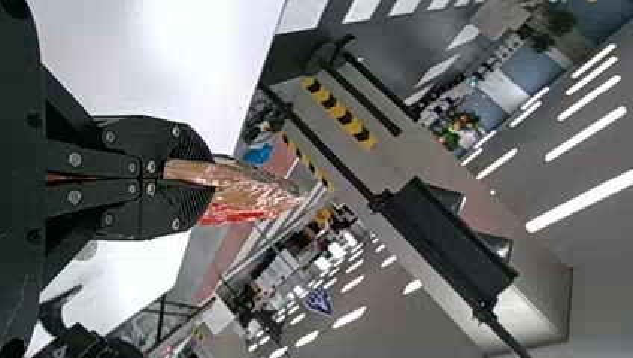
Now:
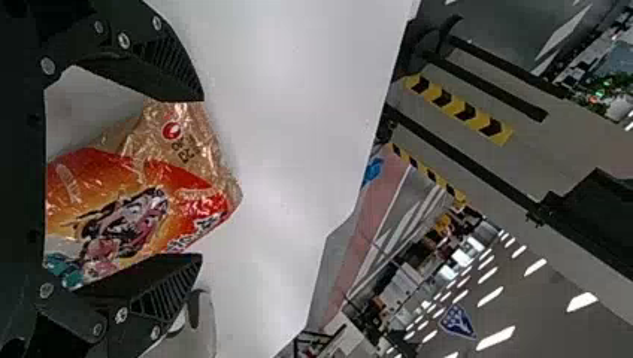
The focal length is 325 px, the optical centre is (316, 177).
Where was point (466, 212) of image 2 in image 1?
[345, 209]
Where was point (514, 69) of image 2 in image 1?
[388, 91]
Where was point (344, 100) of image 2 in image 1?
[219, 88]
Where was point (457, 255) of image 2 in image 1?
[333, 248]
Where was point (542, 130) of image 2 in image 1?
[396, 143]
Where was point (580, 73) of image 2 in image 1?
[446, 106]
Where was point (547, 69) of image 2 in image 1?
[424, 96]
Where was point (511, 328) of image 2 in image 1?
[362, 309]
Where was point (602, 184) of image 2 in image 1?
[417, 186]
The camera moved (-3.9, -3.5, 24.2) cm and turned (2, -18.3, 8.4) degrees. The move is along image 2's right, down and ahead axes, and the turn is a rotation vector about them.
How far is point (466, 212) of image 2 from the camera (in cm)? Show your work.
Same point in image 1: (345, 209)
Lens distortion: small
Without the rotation = (345, 209) rotated by (-2, 18.3, -8.4) degrees = (462, 211)
Disparity in x = 462 - 466 = -4 px, too small to triangulate
Depth ~ 1102.4 cm
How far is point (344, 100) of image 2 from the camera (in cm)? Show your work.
Same point in image 1: (219, 88)
Lens distortion: small
Without the rotation = (219, 88) rotated by (-2, 18.3, -8.4) degrees = (315, 111)
Disparity in x = 315 - 344 = -29 px
Pixels from centre = 315 - 316 = -1 px
Depth = (focal length * move right - pixels from centre * move ahead) / disparity = (325 * (-3.9) - (-1) * 24.2) / (-29) = (-1267.5 - (-24.2)) / (-29) = -1243.3 / (-29) = 42.9 cm
